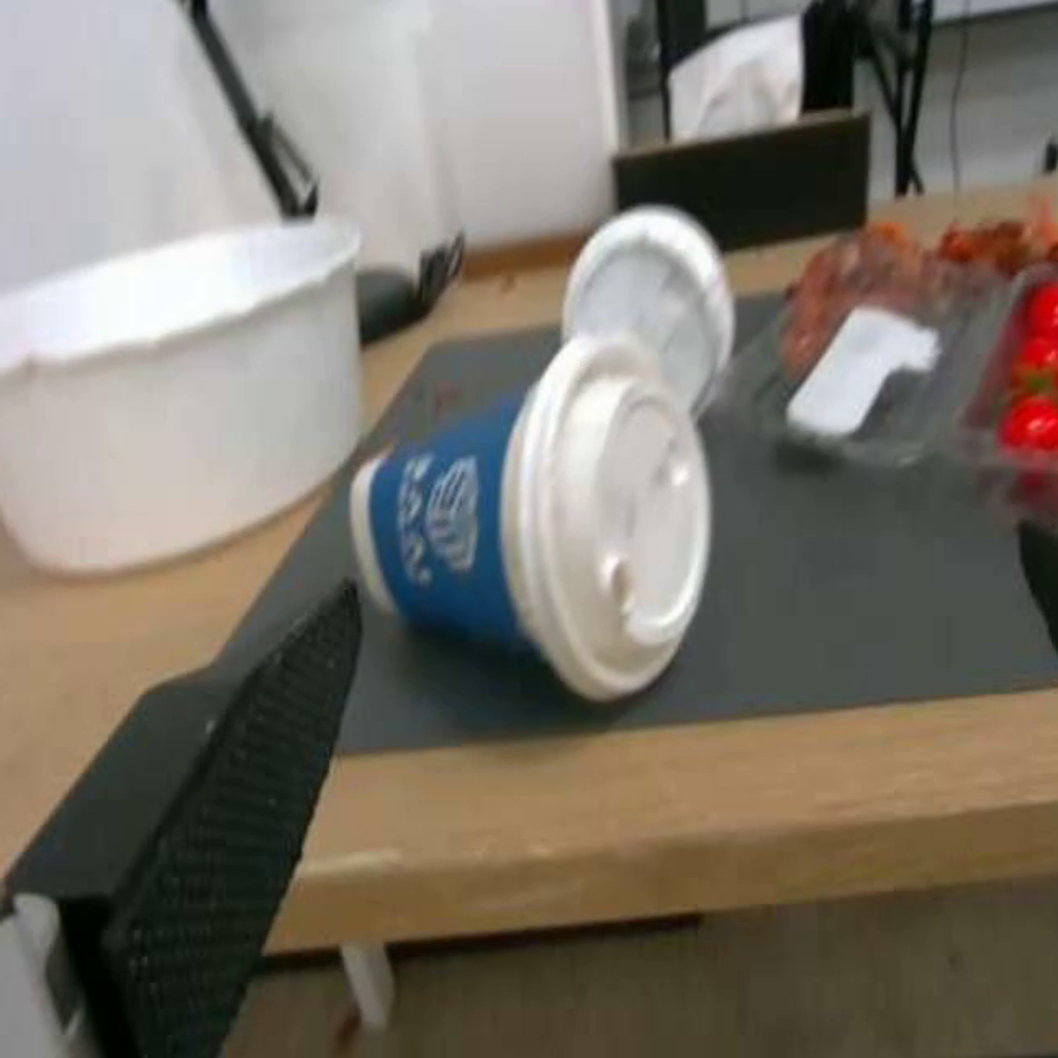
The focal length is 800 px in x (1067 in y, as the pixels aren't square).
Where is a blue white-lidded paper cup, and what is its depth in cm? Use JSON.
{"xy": [546, 524], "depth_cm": 23.4}
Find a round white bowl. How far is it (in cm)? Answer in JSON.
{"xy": [146, 402], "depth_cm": 37.1}
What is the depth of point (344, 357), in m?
0.464
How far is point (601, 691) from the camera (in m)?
0.255
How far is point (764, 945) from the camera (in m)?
1.120
